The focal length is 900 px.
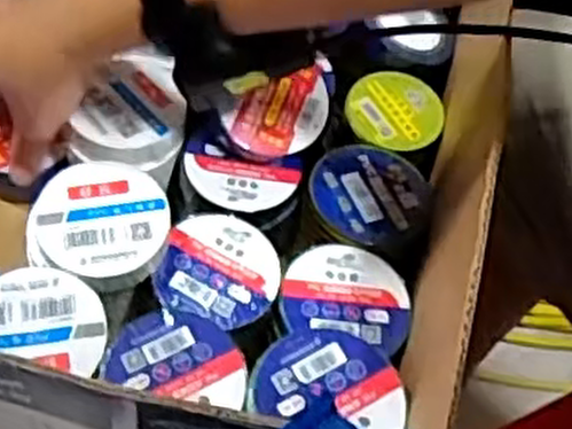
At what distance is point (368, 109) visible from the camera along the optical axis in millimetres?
547

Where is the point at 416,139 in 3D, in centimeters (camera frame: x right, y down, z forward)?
(7.5, -4.5, 53.9)

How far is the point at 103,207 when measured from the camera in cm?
46.0

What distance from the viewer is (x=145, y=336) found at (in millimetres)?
428

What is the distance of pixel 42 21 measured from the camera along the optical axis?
42.3cm

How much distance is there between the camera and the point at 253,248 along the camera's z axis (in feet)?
1.575

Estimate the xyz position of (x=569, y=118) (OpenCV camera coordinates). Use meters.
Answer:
(0.161, -0.056, 0.542)

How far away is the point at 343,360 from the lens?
417 millimetres

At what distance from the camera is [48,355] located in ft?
1.366

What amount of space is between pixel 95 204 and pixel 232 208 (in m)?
0.076

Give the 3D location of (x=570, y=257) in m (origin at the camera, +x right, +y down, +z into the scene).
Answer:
(0.164, 0.024, 0.559)

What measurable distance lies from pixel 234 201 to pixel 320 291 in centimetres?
6.7

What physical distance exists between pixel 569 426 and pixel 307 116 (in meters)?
0.279

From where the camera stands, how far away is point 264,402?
407 mm

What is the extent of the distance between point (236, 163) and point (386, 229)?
9.0cm

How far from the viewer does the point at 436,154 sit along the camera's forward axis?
0.541m
